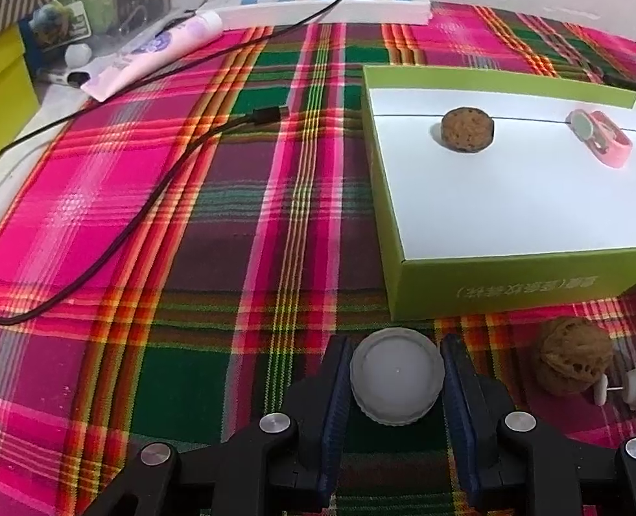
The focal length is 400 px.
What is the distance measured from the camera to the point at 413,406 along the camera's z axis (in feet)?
0.349

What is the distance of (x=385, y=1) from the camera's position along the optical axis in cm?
34.5

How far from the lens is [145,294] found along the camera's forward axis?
0.164m

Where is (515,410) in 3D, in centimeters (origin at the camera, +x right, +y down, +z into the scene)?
(4.3, 3.5, 7.8)

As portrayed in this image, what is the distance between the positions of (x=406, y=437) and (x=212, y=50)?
0.359 metres

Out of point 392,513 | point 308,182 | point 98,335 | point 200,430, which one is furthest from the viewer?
point 308,182

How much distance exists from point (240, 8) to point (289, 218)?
30.6cm

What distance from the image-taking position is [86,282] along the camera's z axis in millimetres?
170

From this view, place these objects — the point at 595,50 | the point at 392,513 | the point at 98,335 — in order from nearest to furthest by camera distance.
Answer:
the point at 392,513
the point at 98,335
the point at 595,50

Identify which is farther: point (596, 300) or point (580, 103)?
point (580, 103)

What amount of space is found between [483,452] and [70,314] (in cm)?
17.4

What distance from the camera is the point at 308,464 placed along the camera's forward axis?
7.4 centimetres

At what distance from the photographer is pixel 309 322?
0.150 m

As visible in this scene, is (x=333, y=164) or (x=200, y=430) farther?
(x=333, y=164)

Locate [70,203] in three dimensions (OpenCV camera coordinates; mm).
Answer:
(-152, -30, 207)

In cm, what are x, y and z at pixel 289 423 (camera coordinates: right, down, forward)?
(-0.7, 3.6, 8.2)

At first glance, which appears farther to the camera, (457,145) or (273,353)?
(457,145)

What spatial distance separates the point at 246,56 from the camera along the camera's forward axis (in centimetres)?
31.5

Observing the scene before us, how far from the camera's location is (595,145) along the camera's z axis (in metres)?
0.202

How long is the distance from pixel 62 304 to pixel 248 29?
0.334 meters

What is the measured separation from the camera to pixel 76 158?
0.775 ft

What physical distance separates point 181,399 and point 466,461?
10.3 centimetres

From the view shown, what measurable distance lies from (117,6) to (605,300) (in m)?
0.532
